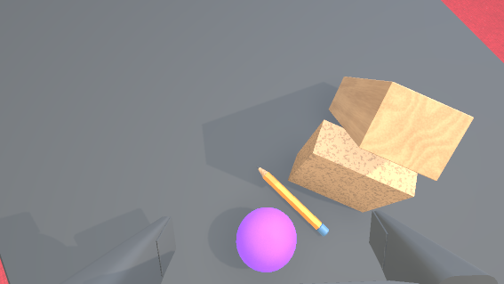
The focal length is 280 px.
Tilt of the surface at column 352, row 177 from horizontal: 90°
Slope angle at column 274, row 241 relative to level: 9°
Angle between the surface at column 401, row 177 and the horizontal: 0°
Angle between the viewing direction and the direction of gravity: 22°
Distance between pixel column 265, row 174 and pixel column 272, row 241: 3.4 in
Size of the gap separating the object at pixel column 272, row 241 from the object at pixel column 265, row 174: 0.9 in
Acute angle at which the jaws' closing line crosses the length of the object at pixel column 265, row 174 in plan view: 44°
